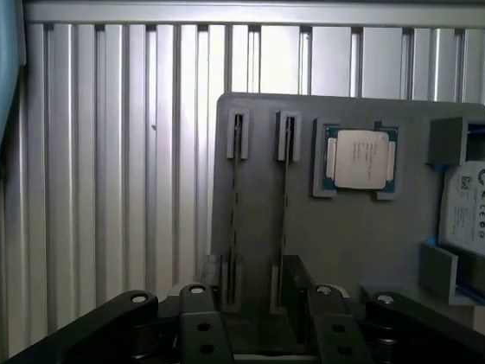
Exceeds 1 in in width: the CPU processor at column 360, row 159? Yes
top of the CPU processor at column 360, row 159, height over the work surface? 0.9 in
